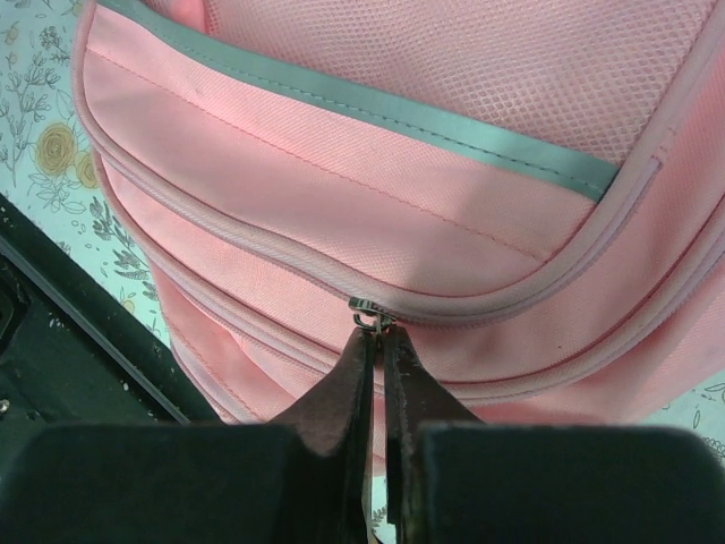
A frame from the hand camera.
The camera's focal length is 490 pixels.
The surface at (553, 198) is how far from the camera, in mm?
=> 120 mm.
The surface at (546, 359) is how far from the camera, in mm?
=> 129 mm.
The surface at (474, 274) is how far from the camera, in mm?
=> 126 mm.
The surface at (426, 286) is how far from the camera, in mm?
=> 129 mm.
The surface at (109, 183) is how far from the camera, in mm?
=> 196 mm.
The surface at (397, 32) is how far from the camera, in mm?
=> 144 mm.
